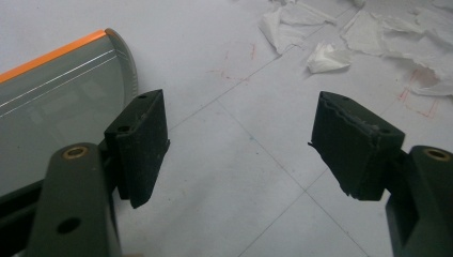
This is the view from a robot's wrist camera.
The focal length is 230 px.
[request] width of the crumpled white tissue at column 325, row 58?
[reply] 3.5 cm
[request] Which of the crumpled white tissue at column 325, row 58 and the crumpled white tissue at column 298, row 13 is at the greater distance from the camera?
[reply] The crumpled white tissue at column 298, row 13
